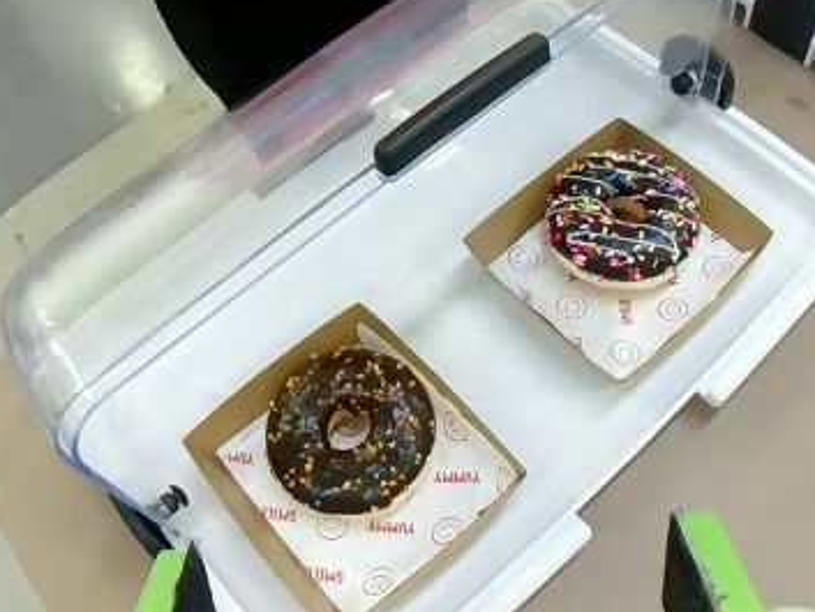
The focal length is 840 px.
Question: If you measured from the camera, would the chocolate donut @ (352, 379) or the white tray @ (382, 245) be closer?
1) the chocolate donut
2) the white tray
Answer: 1) the chocolate donut

Question: Could you tell me the width of the chocolate donut @ (352, 379)?
1) 3.5 in
2) 1.6 in
3) 2.3 in
Answer: 1) 3.5 in

